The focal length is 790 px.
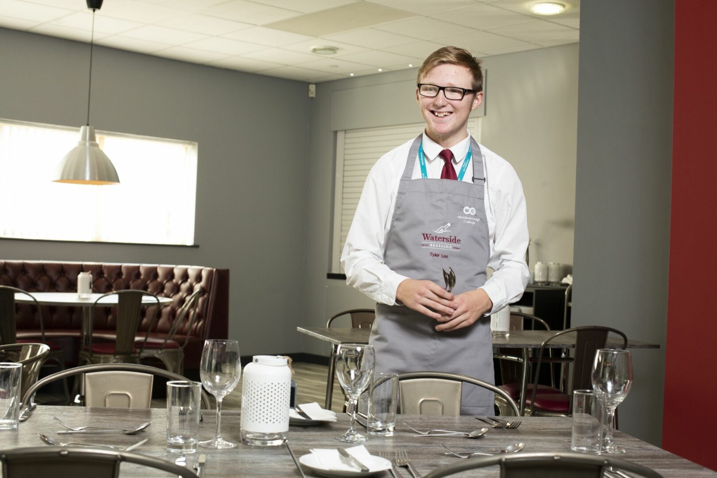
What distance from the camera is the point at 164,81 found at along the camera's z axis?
303 inches

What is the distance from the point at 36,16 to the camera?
20.8 feet

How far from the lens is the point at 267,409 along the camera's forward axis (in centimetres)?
157

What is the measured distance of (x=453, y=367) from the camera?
2.18 metres

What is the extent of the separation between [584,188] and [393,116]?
3562mm

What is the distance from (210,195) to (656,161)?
487 centimetres

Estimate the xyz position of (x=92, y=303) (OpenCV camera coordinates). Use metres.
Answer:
(-1.70, 0.41, 5.06)

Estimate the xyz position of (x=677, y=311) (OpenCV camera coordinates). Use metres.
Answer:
(1.39, 0.32, 3.46)

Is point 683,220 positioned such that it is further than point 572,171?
No

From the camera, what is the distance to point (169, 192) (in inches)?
310

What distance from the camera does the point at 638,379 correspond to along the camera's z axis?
421cm

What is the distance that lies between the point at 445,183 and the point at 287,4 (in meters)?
4.05

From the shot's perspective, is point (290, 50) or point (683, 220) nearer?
point (683, 220)

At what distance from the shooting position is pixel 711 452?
335cm

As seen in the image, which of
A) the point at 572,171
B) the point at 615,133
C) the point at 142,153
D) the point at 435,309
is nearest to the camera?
the point at 435,309

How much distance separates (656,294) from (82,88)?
17.4 feet

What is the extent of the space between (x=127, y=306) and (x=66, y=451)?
13.1 feet

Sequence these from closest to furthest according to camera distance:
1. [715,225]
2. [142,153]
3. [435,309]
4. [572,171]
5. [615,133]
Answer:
[435,309] → [715,225] → [615,133] → [572,171] → [142,153]

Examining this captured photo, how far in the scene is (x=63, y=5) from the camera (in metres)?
6.01

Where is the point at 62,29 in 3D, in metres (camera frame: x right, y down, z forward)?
(-2.51, -1.78, 6.73)

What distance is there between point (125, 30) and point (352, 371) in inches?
230

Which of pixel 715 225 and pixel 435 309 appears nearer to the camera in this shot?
pixel 435 309

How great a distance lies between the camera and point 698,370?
11.1 ft
